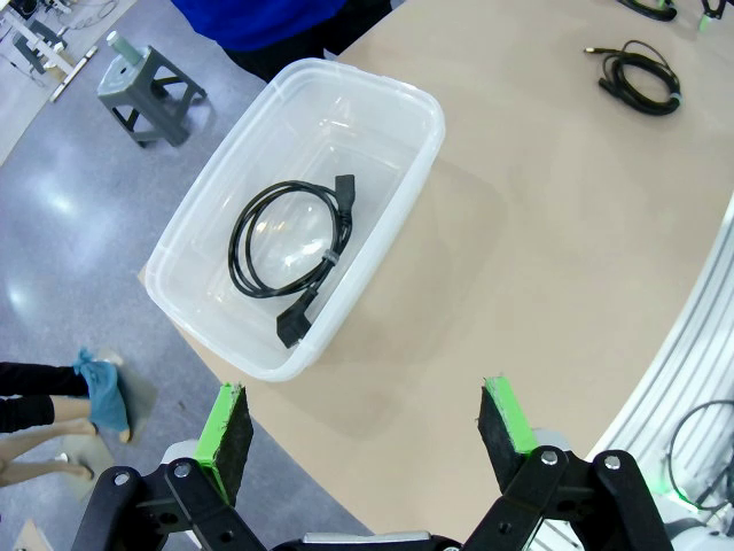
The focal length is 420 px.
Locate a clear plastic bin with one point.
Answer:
(427, 138)

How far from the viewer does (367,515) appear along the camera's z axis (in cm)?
41.8

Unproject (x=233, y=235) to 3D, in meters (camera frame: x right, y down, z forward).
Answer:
(-0.160, -0.058, 0.487)

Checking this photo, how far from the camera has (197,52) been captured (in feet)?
6.281

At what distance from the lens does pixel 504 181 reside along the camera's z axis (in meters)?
0.482

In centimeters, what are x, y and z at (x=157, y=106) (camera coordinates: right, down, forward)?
(-89.6, -76.5, 153.0)

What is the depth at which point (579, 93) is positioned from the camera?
0.492 meters

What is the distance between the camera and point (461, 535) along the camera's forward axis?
1.296 feet

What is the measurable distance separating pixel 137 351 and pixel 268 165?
141.9 centimetres

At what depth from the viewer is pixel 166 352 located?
1.527 metres

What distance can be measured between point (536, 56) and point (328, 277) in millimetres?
445

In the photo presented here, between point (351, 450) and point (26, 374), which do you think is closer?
point (351, 450)

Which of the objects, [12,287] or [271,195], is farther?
[12,287]

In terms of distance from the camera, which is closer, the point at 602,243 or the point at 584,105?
the point at 602,243

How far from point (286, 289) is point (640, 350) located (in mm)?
414

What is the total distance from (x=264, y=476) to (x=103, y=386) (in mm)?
743

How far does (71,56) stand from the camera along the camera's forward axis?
2.299m

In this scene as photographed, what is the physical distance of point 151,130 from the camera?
5.646 feet
